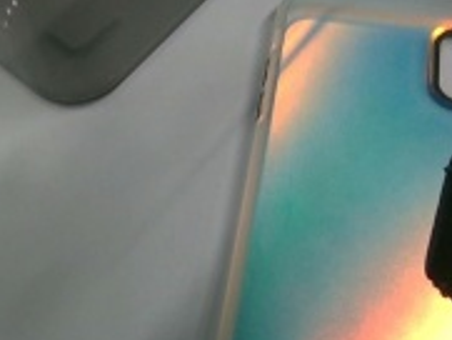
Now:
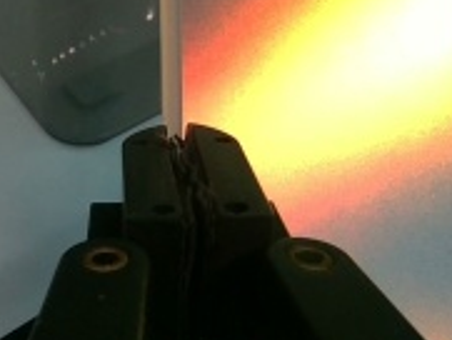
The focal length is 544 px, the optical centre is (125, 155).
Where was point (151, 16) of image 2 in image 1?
out of view
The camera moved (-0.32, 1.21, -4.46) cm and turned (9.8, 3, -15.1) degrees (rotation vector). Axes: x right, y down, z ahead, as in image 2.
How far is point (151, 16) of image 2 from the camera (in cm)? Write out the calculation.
Match in image 1: out of view, so can't triangulate
Depth by eye ≈ 19.2 cm
